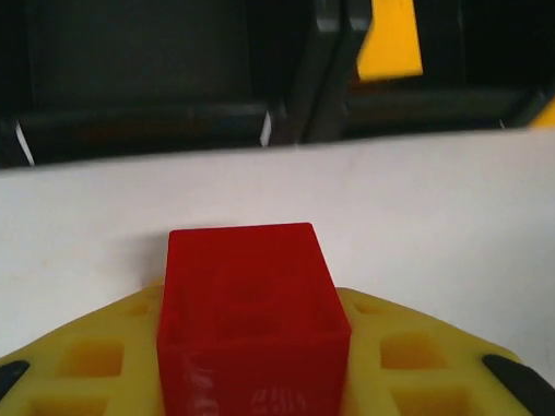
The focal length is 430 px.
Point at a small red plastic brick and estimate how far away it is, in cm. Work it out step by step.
Position in the image: (255, 331)
Edge pixels: (160, 319), (346, 319)
Size in the image = 346 - 160 = 186 px
True size: about 3.0 cm
Depth = focal length * true size / size in the image = 430 * 3.0 / 186 = 6.9 cm
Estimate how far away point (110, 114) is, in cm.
15.3
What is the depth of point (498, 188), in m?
0.244
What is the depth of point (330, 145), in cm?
22.0
